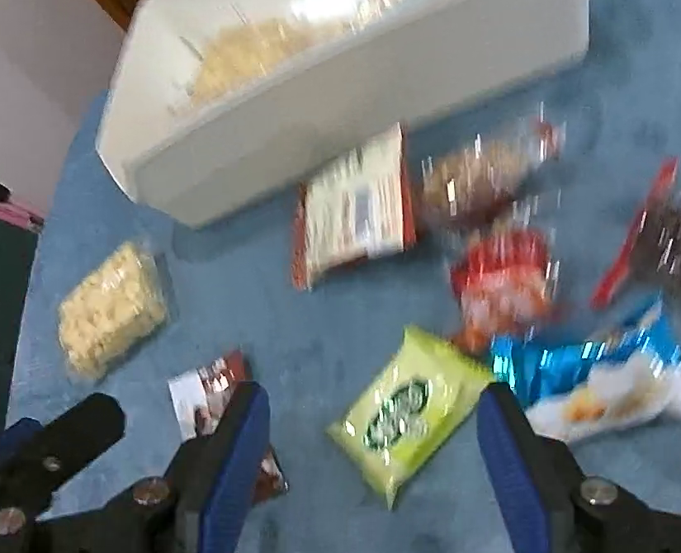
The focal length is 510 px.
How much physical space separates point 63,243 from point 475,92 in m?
0.384

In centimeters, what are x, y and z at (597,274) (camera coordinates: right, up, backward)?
(11.3, 0.0, -20.3)

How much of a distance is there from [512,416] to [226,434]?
0.059 metres

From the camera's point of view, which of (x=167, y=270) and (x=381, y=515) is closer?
(x=381, y=515)

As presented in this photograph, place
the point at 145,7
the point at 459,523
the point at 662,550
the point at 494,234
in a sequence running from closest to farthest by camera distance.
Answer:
1. the point at 662,550
2. the point at 459,523
3. the point at 494,234
4. the point at 145,7

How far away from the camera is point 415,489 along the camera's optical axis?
203mm

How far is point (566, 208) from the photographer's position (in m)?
0.222

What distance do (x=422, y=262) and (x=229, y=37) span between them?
196 millimetres

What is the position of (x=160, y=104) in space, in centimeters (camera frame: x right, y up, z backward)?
(-14.4, 13.5, -36.7)

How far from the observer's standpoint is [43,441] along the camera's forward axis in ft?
0.439

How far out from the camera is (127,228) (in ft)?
1.256

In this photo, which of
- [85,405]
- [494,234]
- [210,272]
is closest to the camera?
[85,405]

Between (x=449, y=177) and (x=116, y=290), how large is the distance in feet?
0.734

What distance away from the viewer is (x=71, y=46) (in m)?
1.230

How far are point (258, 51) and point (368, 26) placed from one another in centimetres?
9.8

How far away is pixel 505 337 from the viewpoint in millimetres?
196

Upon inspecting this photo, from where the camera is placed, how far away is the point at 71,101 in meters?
1.220

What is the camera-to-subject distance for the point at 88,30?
1.303 meters

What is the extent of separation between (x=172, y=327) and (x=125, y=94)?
0.566 ft

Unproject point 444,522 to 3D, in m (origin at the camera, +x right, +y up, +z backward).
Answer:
(0.042, -0.104, -0.191)

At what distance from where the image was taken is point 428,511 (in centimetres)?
19.6

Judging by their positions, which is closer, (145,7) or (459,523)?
(459,523)

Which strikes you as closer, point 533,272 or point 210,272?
point 533,272
